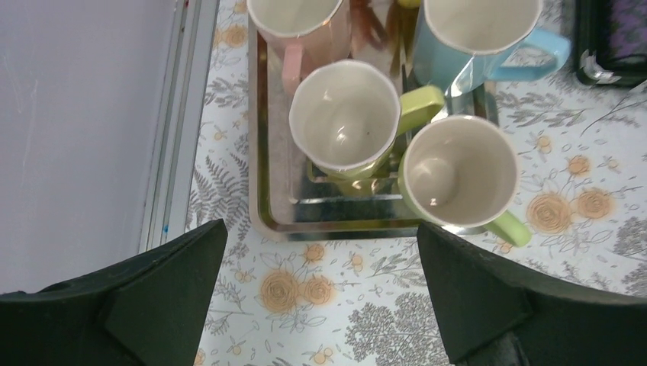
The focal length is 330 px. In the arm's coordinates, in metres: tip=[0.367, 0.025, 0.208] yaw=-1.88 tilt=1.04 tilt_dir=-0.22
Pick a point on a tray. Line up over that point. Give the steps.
Tray: at (308, 206)
Going straight down, the gripper lands at: (351, 234)
Offset right in the image ≈ -0.045 m
Offset up in the image ≈ 0.030 m
Image right, in the arm's axes = (cos(yaw), sin(yaw)) = (cos(-1.88), sin(-1.88)) = (-0.304, -0.953)
Image up, in the arm's axes = (-sin(yaw), cos(yaw)) = (0.953, -0.304)
Move = offset right × image right + offset up × image up = -0.045 × (-0.304, -0.953) + 0.030 × (0.953, -0.304) = (0.042, 0.034) m
Target = tip + move = (0.367, 0.025) + (0.042, 0.034) = (0.409, 0.059) m
Distance to move = √(0.042² + 0.034²) = 0.054 m
Lined up before the move (within 0.02 m)? 0.054 ≥ 0.02, so no
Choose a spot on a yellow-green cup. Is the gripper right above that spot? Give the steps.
Yellow-green cup: at (351, 114)
Going straight down, the gripper lands at: (351, 234)
Offset right in the image ≈ 0.002 m
Offset up in the image ≈ 0.120 m
Image right, in the arm's axes = (cos(yaw), sin(yaw)) = (cos(-1.88), sin(-1.88)) = (-0.304, -0.953)
Image up, in the arm's axes = (-sin(yaw), cos(yaw)) = (0.953, -0.304)
Move = offset right × image right + offset up × image up = 0.002 × (-0.304, -0.953) + 0.120 × (0.953, -0.304) = (0.114, -0.038) m
Target = tip + move = (0.367, 0.025) + (0.114, -0.038) = (0.481, -0.013) m
Distance to move = √(0.114² + (-0.038)²) = 0.120 m
Lined up (within 0.02 m)? 0.120 ≥ 0.02, so no
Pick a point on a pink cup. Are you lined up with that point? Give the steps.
Pink cup: at (313, 32)
Going straight down, the gripper lands at: (351, 234)
Offset right in the image ≈ -0.020 m
Offset up in the image ≈ 0.154 m
Image right, in the arm's axes = (cos(yaw), sin(yaw)) = (cos(-1.88), sin(-1.88)) = (-0.304, -0.953)
Image up, in the arm's axes = (-sin(yaw), cos(yaw)) = (0.953, -0.304)
Move = offset right × image right + offset up × image up = -0.020 × (-0.304, -0.953) + 0.154 × (0.953, -0.304) = (0.153, -0.028) m
Target = tip + move = (0.367, 0.025) + (0.153, -0.028) = (0.520, -0.003) m
Distance to move = √(0.153² + (-0.028)²) = 0.156 m
Lined up (within 0.02 m)? 0.156 ≥ 0.02, so no
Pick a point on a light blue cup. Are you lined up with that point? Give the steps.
Light blue cup: at (470, 32)
Going straight down, the gripper lands at: (351, 234)
Offset right in the image ≈ 0.104 m
Offset up in the image ≈ 0.160 m
Image right, in the arm's axes = (cos(yaw), sin(yaw)) = (cos(-1.88), sin(-1.88)) = (-0.304, -0.953)
Image up, in the arm's axes = (-sin(yaw), cos(yaw)) = (0.953, -0.304)
Move = offset right × image right + offset up × image up = 0.104 × (-0.304, -0.953) + 0.160 × (0.953, -0.304) = (0.121, -0.148) m
Target = tip + move = (0.367, 0.025) + (0.121, -0.148) = (0.488, -0.123) m
Distance to move = √(0.121² + (-0.148)²) = 0.191 m
Lined up (within 0.02 m)? 0.191 ≥ 0.02, so no
